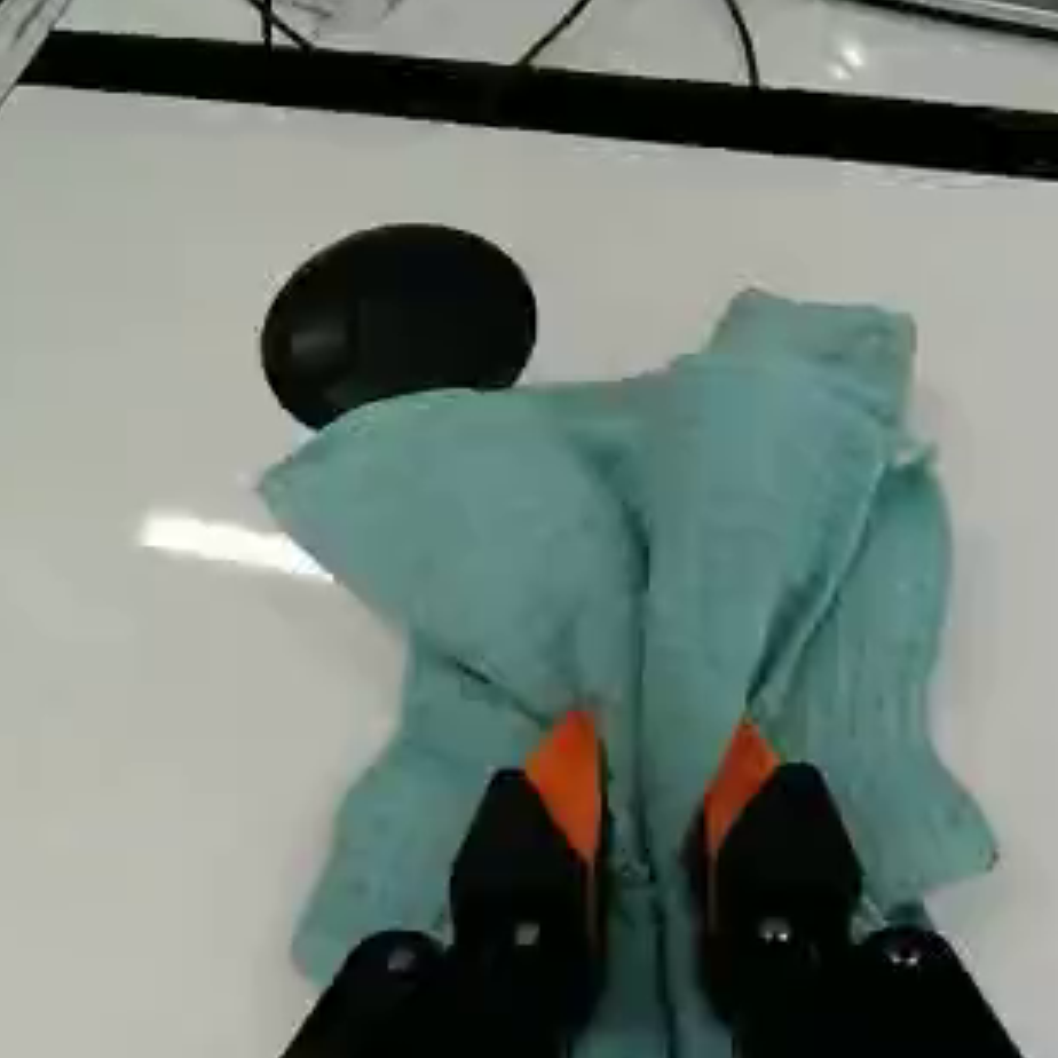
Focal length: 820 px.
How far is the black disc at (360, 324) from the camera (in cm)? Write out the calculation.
Real size ≈ 8.8 cm
Edges: (262, 346), (530, 288)
Apparent size = √((530 - 262)² + (346 - 288)²) = 274 px
Distance from the camera = focal length · real size / apparent size = 820 · 8.8 / 274 = 26.3 cm
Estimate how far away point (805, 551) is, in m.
0.19
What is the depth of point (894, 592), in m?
0.20
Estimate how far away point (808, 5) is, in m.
0.32
